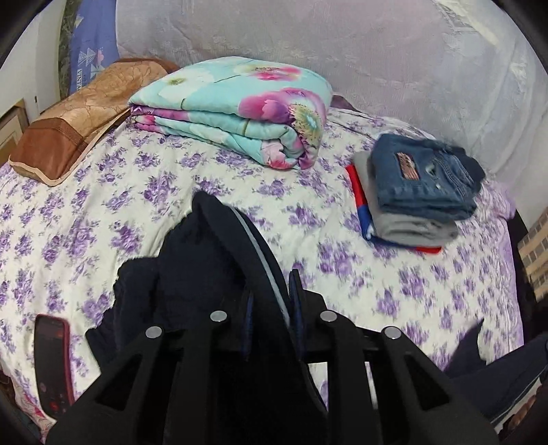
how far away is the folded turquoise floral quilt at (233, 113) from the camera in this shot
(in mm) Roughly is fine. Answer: Looks like 345 mm.
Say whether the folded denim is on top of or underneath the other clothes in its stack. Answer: On top
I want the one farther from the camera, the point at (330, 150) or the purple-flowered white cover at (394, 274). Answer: I'd go with the point at (330, 150).
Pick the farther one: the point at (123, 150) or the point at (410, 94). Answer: The point at (410, 94) is deeper.
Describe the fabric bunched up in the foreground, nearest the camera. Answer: Dark fabric with a light stripe
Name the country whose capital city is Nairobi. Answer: Kenya
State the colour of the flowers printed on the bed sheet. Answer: The flowers on the sheet are purple.
